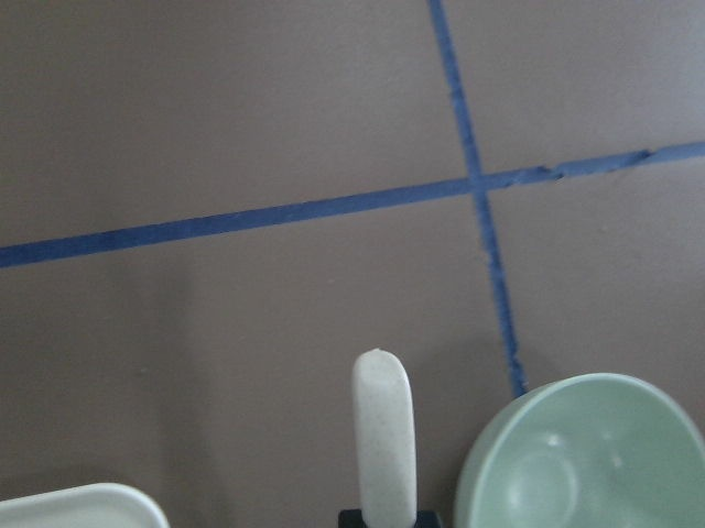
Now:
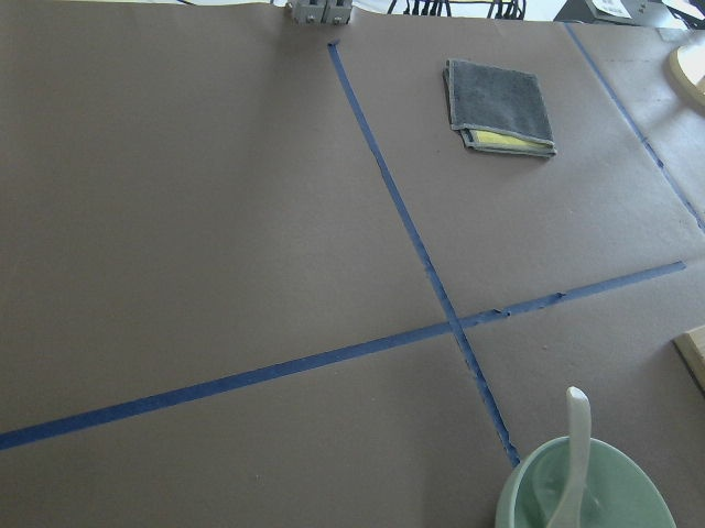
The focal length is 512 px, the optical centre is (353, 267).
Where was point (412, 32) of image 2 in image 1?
out of view
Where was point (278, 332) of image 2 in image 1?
[202, 169]
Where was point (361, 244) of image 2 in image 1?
[354, 42]
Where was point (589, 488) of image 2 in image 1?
[613, 433]
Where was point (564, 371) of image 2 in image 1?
[621, 266]
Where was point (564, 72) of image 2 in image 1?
out of view
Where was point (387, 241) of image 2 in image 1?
[396, 41]
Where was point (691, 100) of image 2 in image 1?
out of view
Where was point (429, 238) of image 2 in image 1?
[464, 42]
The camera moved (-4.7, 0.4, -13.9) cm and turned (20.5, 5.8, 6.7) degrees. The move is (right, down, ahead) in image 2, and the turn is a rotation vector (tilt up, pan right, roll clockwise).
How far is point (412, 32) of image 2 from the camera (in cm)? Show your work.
Match in image 1: out of view, so can't triangulate
Depth ≈ 63.3 cm
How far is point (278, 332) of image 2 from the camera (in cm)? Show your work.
Match in image 1: (202, 169)
Lens distortion: small
Corrected for the turn = (202, 169) rotated by (-20.5, -5.8, -6.7) degrees = (143, 376)
Parallax in x = 143 − 278 = -135 px
Pixels from centre = 143 − 353 = -210 px
Depth = (focal length × move right − pixels from centre × move ahead) / parallax = (512 × (-4.7) − (-210) × (-13.9)) / (-135) = (-2406.4 − 2919) / (-135) = -5325.4 / (-135) = 39.4 cm
